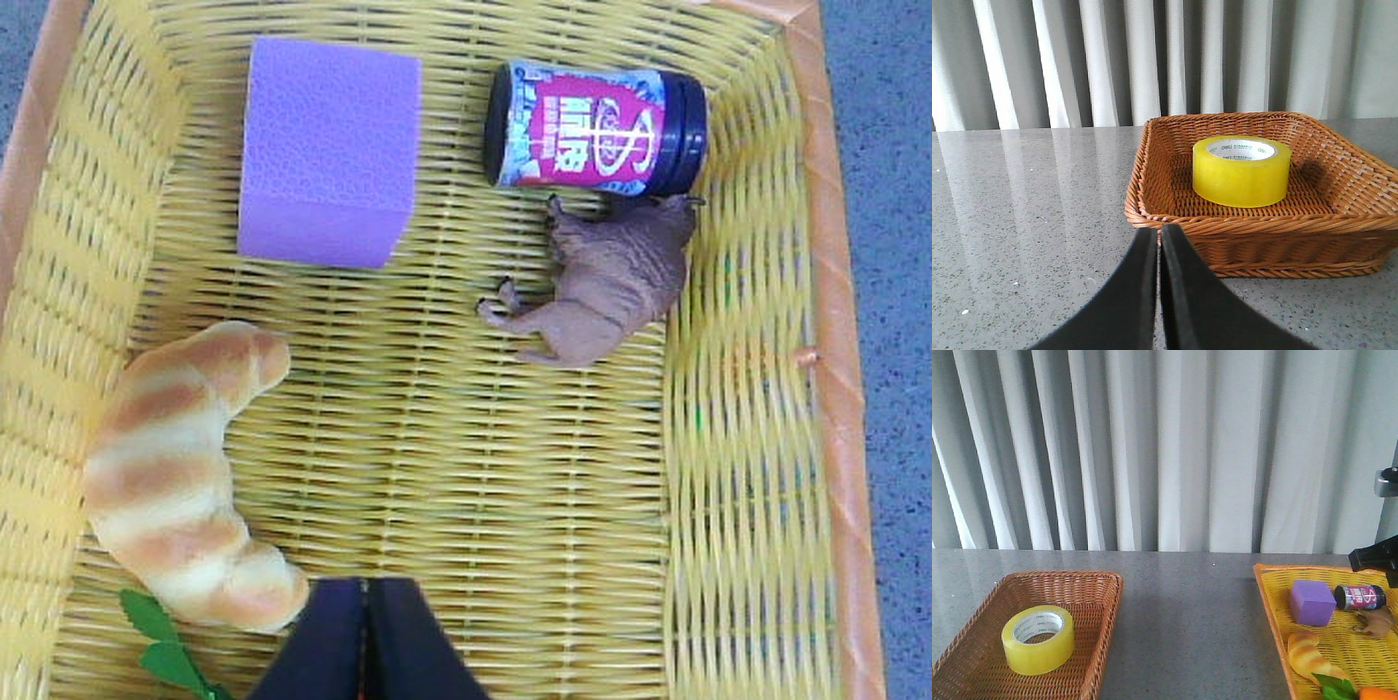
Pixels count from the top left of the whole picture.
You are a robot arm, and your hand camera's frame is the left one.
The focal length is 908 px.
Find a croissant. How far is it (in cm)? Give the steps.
Position in the image: (186, 476)
Endpoints: (179, 342), (203, 624)
Size in the image = √((203 − 179)² + (624 − 342)²) = 283 px
Physical size ≈ 9.9 cm
Depth = focal length × physical size / size in the image = 908 × 9.9 / 283 = 31.8 cm
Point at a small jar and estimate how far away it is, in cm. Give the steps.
Position in the image: (595, 127)
Endpoints: (486, 122), (707, 138)
Size in the image = √((707 − 486)² + (138 − 122)²) = 222 px
Physical size ≈ 8.5 cm
Depth = focal length × physical size / size in the image = 908 × 8.5 / 222 = 34.8 cm
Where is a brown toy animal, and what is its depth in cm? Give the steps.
Position in the image: (604, 299)
Endpoints: (537, 360), (649, 199)
Size in the image = √((649 − 537)² + (360 − 199)²) = 196 px
Physical size ≈ 7.8 cm
Depth = focal length × physical size / size in the image = 908 × 7.8 / 196 = 36.1 cm
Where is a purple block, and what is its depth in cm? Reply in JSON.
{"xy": [326, 154], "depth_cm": 31.5}
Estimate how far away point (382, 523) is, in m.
0.34
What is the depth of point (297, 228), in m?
0.33
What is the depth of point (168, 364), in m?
0.32
